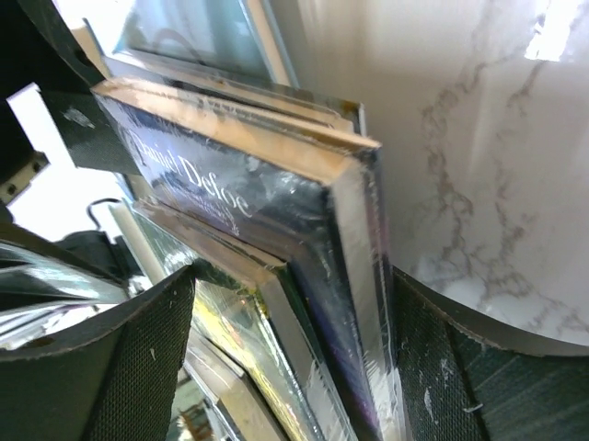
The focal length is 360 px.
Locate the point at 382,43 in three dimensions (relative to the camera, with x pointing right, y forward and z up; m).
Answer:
(0.030, 0.119, 0.059)

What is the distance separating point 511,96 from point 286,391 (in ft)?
0.379

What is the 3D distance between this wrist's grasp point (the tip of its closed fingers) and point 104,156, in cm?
13.8

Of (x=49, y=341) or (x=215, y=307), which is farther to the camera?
(x=215, y=307)

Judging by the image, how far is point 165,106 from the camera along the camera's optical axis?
12.6cm

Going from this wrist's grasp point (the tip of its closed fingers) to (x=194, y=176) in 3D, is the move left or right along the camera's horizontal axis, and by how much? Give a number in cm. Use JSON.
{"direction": "left", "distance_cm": 3.2}

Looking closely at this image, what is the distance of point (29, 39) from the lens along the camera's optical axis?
17.1 cm

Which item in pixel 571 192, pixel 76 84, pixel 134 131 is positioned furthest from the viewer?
pixel 76 84

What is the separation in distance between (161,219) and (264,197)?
75mm

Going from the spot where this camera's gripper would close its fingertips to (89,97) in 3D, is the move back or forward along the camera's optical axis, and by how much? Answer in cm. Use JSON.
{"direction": "forward", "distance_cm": 3.8}

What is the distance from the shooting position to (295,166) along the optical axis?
0.082m

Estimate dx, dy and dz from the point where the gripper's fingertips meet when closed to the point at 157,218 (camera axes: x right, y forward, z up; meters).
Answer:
(-0.056, 0.005, 0.022)

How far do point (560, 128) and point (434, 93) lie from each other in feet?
0.119

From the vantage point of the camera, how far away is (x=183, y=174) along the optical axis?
0.131 metres

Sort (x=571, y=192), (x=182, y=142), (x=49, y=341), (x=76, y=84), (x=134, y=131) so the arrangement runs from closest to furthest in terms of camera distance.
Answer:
(x=49, y=341) < (x=571, y=192) < (x=182, y=142) < (x=134, y=131) < (x=76, y=84)

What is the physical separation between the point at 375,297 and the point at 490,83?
0.219 feet

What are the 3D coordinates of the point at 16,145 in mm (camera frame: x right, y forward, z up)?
(-152, 196, 42)

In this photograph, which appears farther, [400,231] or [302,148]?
[400,231]

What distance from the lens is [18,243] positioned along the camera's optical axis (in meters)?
0.126

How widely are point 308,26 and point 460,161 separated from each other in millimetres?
81

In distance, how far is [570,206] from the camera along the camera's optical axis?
9.3 cm

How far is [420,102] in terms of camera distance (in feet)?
0.381

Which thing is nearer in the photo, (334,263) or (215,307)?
(334,263)

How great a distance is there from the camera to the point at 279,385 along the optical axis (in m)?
0.129

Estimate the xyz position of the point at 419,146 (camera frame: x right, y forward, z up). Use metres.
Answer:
(0.043, 0.123, 0.026)

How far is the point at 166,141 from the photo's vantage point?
0.415 ft

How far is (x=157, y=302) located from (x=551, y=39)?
0.121 metres
